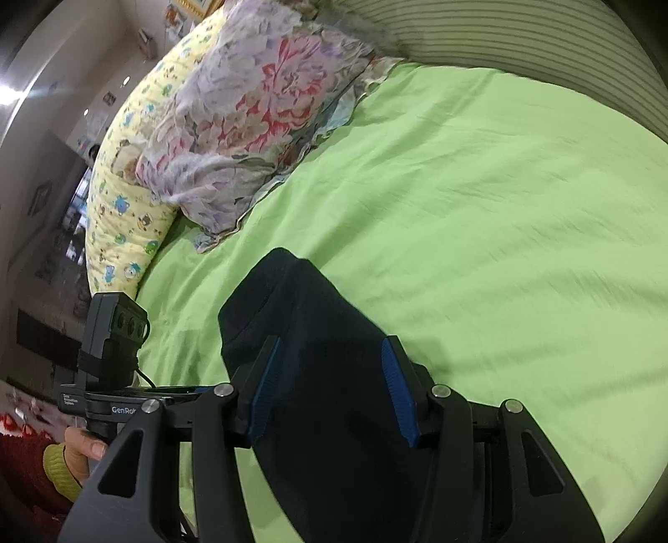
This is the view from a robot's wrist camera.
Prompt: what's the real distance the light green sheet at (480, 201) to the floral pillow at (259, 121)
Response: Best guess: 10.4 in.

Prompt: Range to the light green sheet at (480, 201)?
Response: Roughly 6.2 in.

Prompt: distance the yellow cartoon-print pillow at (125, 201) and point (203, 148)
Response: I'd say 7.6 in.

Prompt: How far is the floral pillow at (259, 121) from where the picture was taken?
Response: Approximately 10.5 in.

